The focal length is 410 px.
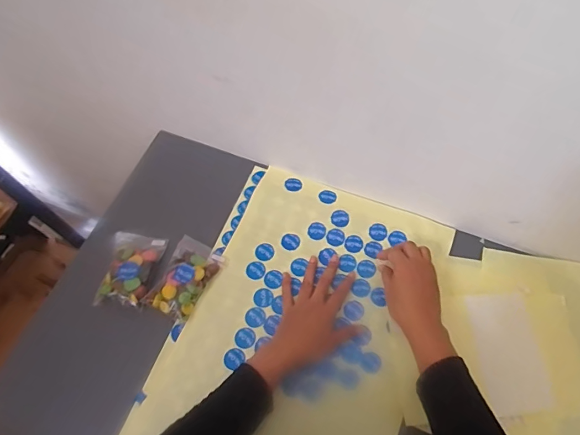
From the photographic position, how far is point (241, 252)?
63.5 cm

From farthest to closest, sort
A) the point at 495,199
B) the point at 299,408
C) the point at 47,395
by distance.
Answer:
the point at 47,395, the point at 495,199, the point at 299,408

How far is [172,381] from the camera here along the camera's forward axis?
1.834 ft

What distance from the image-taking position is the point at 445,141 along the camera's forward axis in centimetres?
59.3

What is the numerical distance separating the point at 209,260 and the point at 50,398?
0.330 metres

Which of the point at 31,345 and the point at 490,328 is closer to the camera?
the point at 490,328

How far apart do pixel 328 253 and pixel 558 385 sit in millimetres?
358

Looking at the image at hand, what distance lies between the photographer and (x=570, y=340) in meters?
0.540

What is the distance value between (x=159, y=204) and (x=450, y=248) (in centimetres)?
46.9

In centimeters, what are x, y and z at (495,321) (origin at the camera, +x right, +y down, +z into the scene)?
(29.1, 14.7, 56.2)

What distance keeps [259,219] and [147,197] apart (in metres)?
0.185

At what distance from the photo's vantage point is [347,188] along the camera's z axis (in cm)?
64.6

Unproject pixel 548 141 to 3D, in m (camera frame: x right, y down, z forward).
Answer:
(0.346, -0.101, 0.532)

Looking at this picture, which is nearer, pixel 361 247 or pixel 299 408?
pixel 299 408

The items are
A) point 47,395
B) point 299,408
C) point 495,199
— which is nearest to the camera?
point 299,408

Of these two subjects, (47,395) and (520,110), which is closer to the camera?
(520,110)

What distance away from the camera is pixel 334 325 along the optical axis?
1.848 feet

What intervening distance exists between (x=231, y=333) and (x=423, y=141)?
0.390 metres

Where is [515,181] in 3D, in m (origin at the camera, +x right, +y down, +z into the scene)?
(0.322, -0.051, 0.571)

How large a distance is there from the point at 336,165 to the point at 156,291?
321 millimetres

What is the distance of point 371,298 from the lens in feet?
1.975

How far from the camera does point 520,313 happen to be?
1.839 ft

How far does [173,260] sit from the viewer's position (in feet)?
2.022
